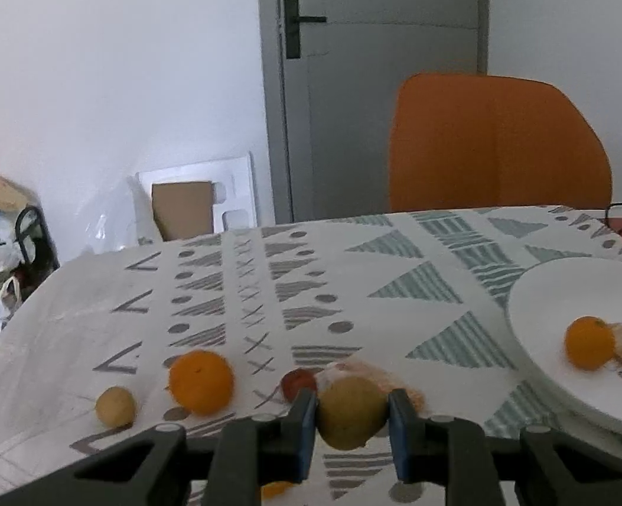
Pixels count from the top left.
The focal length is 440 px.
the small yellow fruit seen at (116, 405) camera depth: 10 inches.
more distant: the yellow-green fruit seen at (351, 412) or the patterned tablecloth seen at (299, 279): The patterned tablecloth.
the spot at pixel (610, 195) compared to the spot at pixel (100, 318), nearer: The spot at pixel (100, 318).
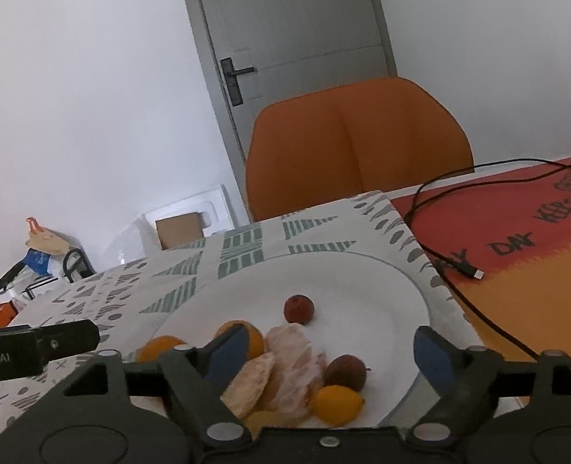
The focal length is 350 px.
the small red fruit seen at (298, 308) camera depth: 10 inches.
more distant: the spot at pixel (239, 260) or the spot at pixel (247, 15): The spot at pixel (247, 15).
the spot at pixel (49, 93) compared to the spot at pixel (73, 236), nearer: The spot at pixel (49, 93).
